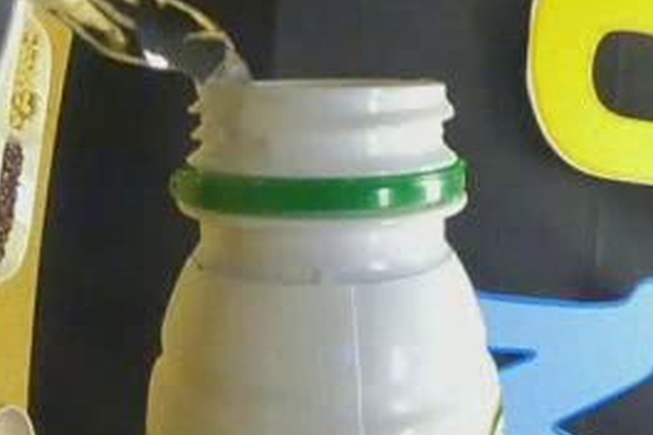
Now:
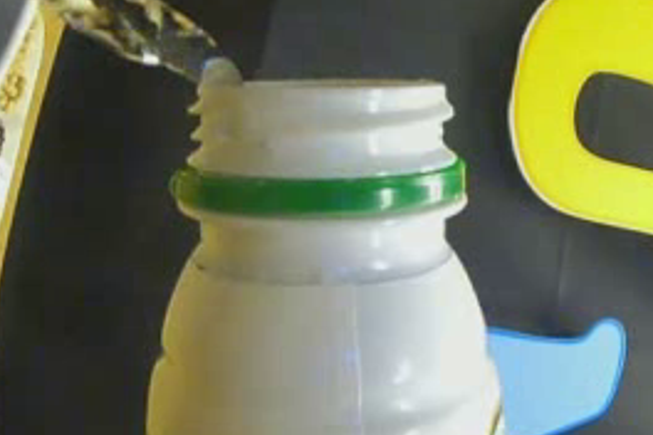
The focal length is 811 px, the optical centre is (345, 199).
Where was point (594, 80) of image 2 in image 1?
[609, 39]
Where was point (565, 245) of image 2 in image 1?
[597, 207]
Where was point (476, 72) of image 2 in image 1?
[488, 42]
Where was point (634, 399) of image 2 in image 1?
out of view
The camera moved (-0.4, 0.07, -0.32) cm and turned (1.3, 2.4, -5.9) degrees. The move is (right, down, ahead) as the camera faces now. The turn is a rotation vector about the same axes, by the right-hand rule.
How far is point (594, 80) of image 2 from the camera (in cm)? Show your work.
Match in image 1: (609, 39)
Lens distortion: too large to triangulate
Depth by eye: about 92.4 cm
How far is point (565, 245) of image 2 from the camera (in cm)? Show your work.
Match in image 1: (597, 207)
Lens distortion: too large to triangulate
Depth by eye: about 88.7 cm
